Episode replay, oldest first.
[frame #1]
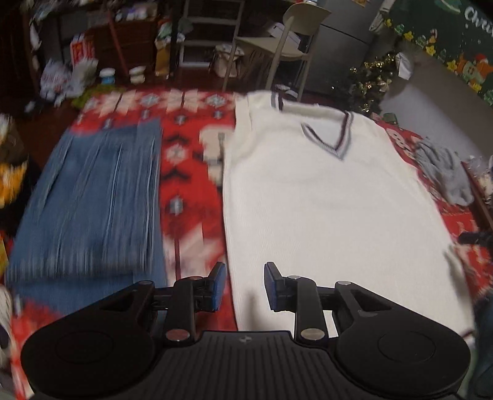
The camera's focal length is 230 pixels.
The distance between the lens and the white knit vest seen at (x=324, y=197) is 30.1 cm.
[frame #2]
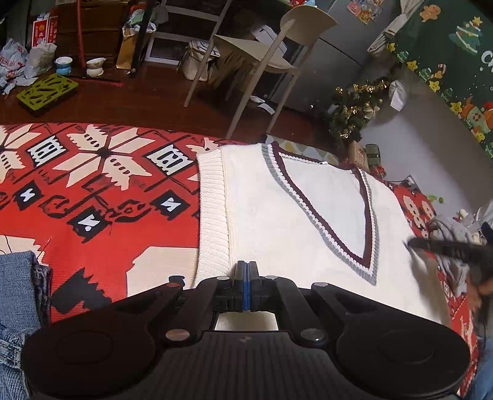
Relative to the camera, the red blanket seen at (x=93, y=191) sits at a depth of 15.4 cm.
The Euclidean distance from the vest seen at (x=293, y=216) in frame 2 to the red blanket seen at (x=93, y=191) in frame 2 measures 18.2 cm.
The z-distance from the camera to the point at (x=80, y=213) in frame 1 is 18.7 cm.
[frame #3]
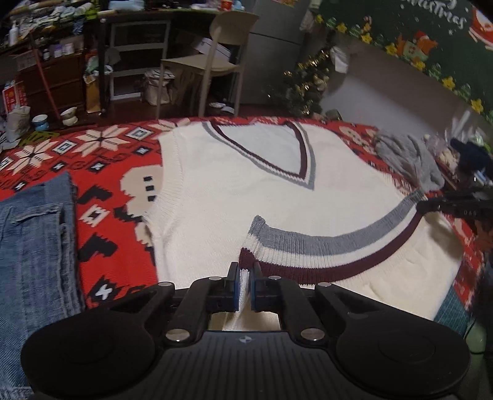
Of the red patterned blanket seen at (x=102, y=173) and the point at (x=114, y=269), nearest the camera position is the point at (x=114, y=269).
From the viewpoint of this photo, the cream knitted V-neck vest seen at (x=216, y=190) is 25.8 cm away.
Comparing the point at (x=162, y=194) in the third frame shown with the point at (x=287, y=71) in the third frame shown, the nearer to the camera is the point at (x=162, y=194) in the third frame shown.
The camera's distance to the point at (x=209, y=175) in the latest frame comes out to 27.2 cm.
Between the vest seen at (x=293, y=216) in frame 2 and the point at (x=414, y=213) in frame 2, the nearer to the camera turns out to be the vest seen at (x=293, y=216) in frame 2.
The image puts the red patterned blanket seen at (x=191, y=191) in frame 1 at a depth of 27.3 cm.
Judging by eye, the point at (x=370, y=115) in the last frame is 123.7 cm from the camera.
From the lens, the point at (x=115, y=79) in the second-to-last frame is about 102.0 cm away.
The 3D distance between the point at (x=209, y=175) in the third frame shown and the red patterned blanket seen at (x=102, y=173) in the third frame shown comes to 14.1 cm.
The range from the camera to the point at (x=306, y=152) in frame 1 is 35.0 cm.
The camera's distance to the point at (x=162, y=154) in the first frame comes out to 29.6 cm.
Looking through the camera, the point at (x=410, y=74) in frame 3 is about 85.6 cm away.
